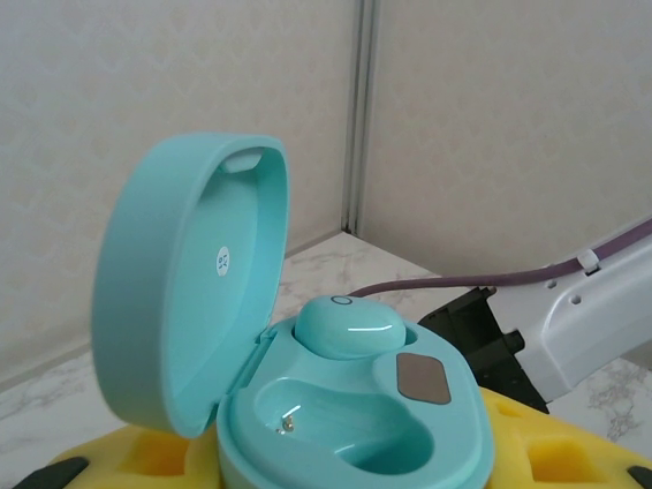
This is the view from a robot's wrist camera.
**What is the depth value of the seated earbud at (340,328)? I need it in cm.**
About 7.9 cm from the camera.

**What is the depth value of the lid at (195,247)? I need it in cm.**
About 7.0 cm from the camera.

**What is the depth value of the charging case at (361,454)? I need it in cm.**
About 6.5 cm from the camera.

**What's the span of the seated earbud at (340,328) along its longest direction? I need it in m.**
Around 0.021 m long.

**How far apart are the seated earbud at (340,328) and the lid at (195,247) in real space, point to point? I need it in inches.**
That's roughly 1.1 in.

